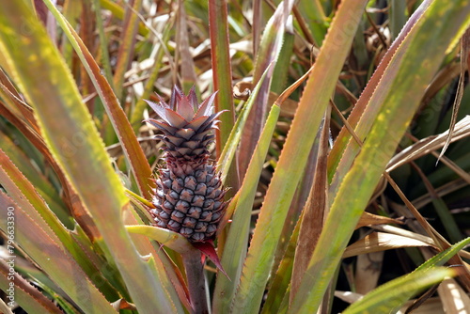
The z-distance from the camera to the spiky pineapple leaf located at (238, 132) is 0.892 m.
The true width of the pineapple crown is 0.092 m.
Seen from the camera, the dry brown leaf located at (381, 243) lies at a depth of 0.958 m.
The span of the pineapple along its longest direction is 0.188 m.
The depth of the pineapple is 0.870 m.
